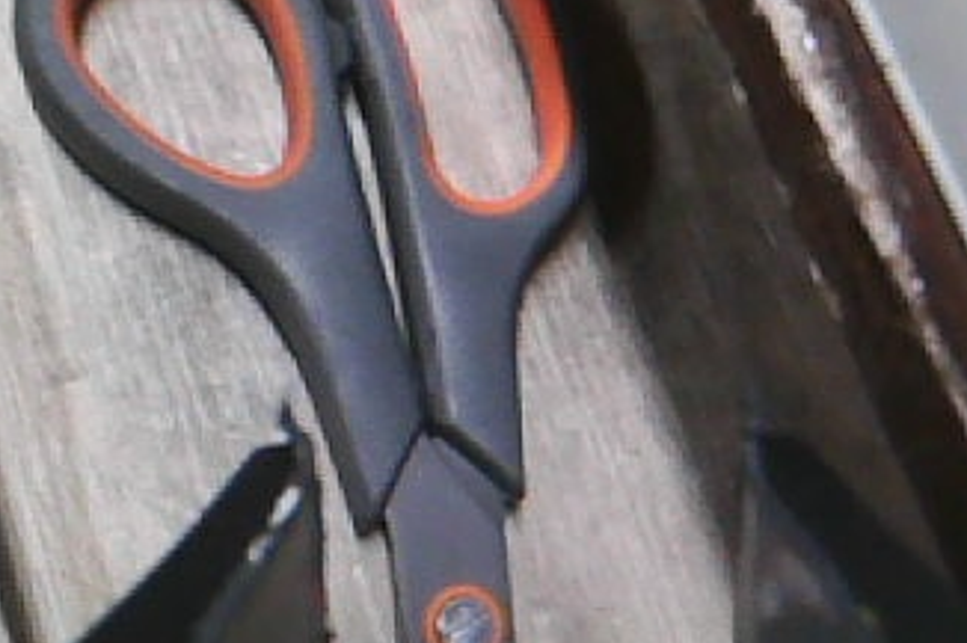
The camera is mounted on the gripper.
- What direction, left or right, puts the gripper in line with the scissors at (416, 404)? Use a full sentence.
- Relative to my fingers, the scissors at (416, 404) is on my left.
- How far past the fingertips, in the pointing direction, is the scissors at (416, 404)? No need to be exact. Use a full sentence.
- The axial distance from the jaws to the scissors at (416, 404) is 3 inches.
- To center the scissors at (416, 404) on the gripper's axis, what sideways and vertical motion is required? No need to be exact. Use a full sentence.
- In the tool frame, pointing the fingers straight at the scissors at (416, 404) calls for a shift of 1 inch to the left and 1 inch down.
